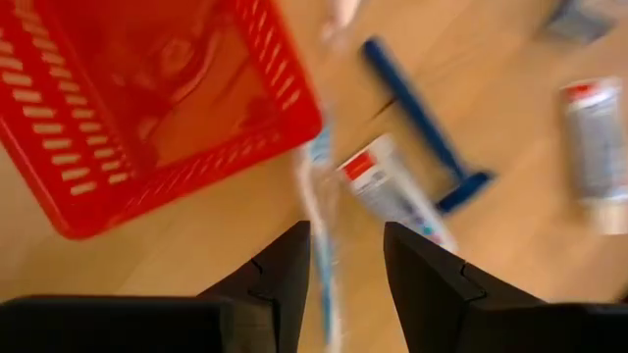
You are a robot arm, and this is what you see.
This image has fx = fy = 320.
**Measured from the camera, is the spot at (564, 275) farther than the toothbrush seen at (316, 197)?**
yes

